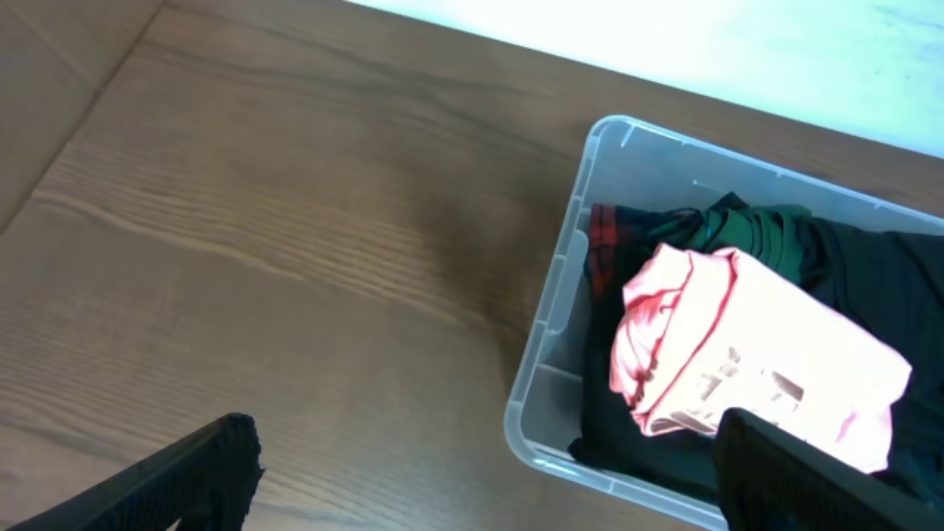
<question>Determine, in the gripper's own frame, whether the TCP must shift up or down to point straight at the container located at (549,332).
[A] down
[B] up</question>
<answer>[A] down</answer>
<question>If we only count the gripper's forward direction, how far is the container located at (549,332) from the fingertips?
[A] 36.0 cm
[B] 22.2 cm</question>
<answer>[B] 22.2 cm</answer>
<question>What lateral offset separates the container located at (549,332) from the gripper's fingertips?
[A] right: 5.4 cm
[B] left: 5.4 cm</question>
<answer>[A] right: 5.4 cm</answer>
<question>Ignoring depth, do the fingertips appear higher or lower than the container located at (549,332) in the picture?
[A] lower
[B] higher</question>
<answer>[A] lower</answer>
